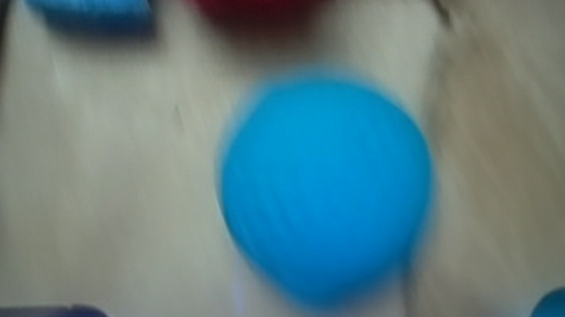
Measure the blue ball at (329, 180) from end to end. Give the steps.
Actual span ~ 3.8 cm
Endpoints: (262, 275), (389, 97)
Apparent span = sqrt((389 - 262)**2 + (275 - 97)**2) = 219 px
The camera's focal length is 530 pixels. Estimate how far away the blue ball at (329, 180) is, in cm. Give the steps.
Distance = focal length * actual span / apparent span = 530 * 3.8 / 219 = 9.2 cm
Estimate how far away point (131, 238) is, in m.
0.117
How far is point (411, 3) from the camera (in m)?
0.124
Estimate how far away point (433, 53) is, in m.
0.122
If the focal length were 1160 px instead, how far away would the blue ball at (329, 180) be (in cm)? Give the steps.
Distance = focal length * actual span / apparent span = 1160 * 3.8 / 219 = 20.1 cm
